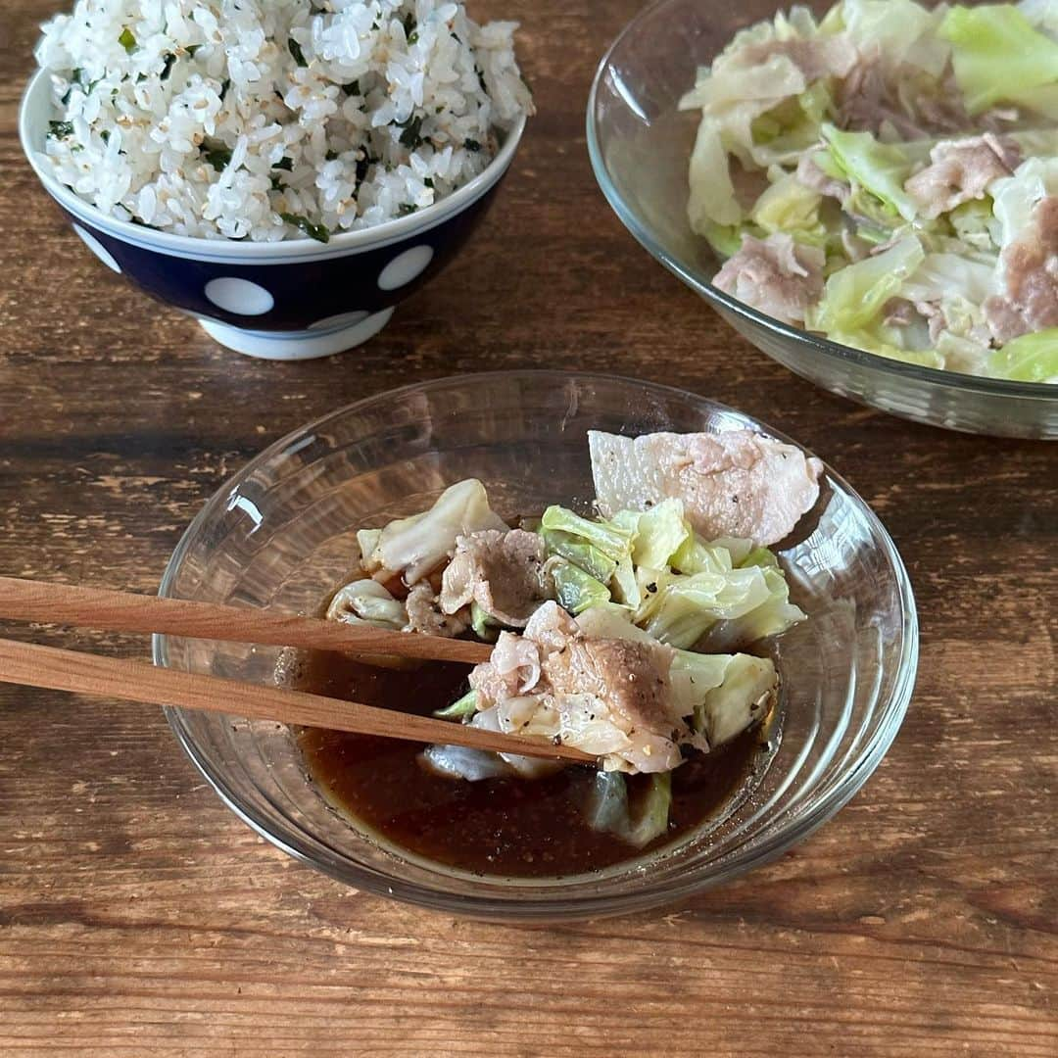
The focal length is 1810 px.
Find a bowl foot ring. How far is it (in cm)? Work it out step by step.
Location: (301, 341)
Opposite edges: (210, 336), (387, 321)
Size in pixels = √((387 - 210)² + (336 - 321)²) = 178 px
Physical size ≈ 4.5 cm
Distance = focal length · physical size / size in pixels = 1810 · 4.5 / 178 = 45.8 cm
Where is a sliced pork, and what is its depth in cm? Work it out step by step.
Location: (709, 480)
Opposite edges: (593, 463), (817, 495)
Size in pixels = √((817 - 593)² + (495 - 463)²) = 226 px
Physical size ≈ 5.0 cm
Distance = focal length · physical size / size in pixels = 1810 · 5.0 / 226 = 40.0 cm
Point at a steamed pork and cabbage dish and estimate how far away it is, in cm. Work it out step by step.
Location: (574, 653)
Opposite edges: (351, 810), (816, 485)
Size in pixels = √((816 - 351)² + (810 - 485)²) = 567 px
Physical size ≈ 11.7 cm
Distance = focal length · physical size / size in pixels = 1810 · 11.7 / 567 = 37.3 cm
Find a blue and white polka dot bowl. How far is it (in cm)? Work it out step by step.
Location: (277, 274)
Opposite edges: (82, 240), (434, 274)
Size in pixels = √((434 - 82)² + (274 - 240)²) = 354 px
Physical size ≈ 8.2 cm
Distance = focal length · physical size / size in pixels = 1810 · 8.2 / 354 = 41.9 cm
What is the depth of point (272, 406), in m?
0.447
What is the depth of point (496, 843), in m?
0.351
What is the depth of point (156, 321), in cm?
47.0
